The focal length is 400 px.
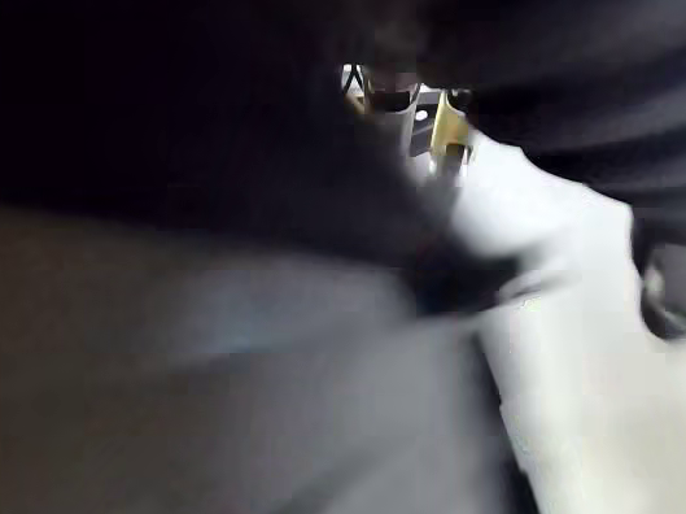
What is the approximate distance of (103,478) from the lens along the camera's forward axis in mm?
74

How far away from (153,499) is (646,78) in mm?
116

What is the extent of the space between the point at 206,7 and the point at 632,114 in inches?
2.96

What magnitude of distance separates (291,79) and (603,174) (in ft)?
0.216

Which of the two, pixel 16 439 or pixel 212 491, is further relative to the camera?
pixel 212 491

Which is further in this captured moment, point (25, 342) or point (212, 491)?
point (212, 491)

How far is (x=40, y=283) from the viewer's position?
6.1 cm

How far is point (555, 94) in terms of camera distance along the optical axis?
0.228 feet

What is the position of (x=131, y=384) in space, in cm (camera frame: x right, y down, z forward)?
(-3.8, 2.3, 7.2)

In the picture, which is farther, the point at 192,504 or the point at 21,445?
the point at 192,504

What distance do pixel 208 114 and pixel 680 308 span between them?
170 millimetres

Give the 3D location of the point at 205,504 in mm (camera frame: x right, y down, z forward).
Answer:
(-30, 54, 87)

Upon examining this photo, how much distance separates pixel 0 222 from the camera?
0.060 metres

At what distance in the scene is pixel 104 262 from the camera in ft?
0.221

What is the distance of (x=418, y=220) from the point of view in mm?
125

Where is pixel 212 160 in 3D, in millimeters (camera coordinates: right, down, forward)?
(-25, -19, 80)

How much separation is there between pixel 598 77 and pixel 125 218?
80 mm

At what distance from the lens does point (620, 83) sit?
65 mm

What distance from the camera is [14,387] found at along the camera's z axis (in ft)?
0.189

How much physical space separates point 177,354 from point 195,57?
5.3cm

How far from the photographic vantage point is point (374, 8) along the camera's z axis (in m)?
0.065
